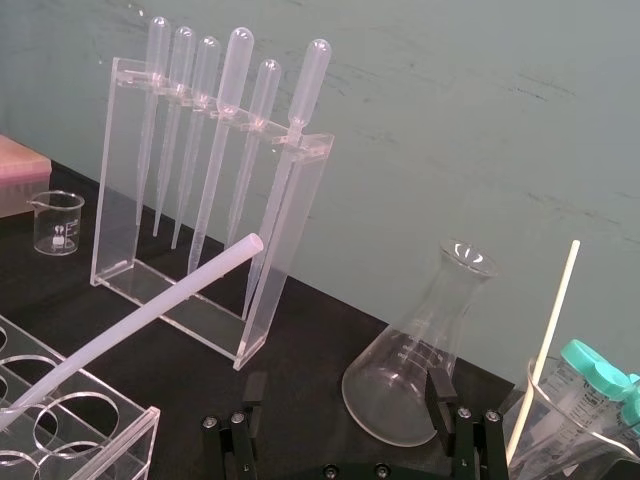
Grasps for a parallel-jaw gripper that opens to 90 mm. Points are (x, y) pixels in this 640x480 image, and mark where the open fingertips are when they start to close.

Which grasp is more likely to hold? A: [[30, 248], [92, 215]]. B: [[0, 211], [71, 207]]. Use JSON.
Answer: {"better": "A", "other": "misses"}

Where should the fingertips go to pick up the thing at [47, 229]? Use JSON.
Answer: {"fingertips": [[14, 226], [95, 230]]}

